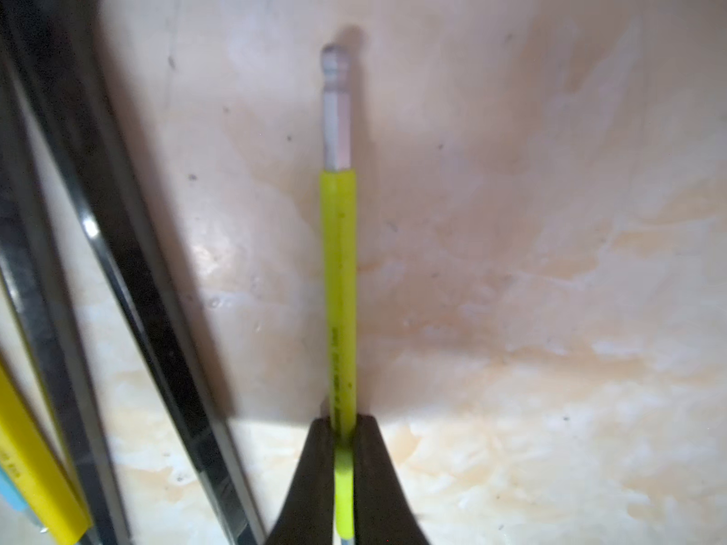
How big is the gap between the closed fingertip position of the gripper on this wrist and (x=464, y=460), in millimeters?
53

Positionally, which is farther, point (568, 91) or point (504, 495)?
point (504, 495)

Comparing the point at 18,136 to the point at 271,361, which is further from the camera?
the point at 271,361

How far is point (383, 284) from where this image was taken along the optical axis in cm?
8.0

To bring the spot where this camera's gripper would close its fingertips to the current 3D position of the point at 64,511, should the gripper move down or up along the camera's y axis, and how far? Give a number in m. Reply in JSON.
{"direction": "down", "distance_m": 0.025}

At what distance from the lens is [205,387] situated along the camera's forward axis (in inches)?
3.30

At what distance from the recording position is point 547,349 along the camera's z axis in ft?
0.33

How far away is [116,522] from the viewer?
102 millimetres

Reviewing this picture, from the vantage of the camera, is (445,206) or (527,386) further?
(527,386)

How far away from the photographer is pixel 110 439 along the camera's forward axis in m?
0.09

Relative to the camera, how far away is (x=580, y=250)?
84mm

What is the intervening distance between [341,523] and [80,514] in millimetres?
91

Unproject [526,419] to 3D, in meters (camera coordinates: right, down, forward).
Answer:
(0.057, 0.048, 0.113)

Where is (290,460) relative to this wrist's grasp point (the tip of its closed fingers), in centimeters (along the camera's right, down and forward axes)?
(-1.9, 1.3, 1.1)

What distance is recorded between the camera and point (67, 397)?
0.07m

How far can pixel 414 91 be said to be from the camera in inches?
2.42

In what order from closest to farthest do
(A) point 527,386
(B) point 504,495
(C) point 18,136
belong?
1. (C) point 18,136
2. (A) point 527,386
3. (B) point 504,495

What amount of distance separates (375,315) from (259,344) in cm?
3.3

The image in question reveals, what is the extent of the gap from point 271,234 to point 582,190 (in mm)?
74

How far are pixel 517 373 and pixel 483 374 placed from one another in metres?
0.01

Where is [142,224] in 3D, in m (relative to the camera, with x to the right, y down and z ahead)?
(-0.047, -0.010, 0.061)

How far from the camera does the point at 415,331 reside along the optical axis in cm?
8.9

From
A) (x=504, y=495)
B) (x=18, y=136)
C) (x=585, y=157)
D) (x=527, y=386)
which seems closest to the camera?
(x=18, y=136)

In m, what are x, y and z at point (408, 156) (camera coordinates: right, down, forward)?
(0.009, -0.023, 0.067)

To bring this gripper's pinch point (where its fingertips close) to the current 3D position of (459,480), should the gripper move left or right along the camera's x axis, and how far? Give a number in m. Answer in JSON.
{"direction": "right", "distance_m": 0.045}

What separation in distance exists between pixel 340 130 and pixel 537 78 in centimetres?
4.1

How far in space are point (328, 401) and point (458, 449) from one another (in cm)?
5.5
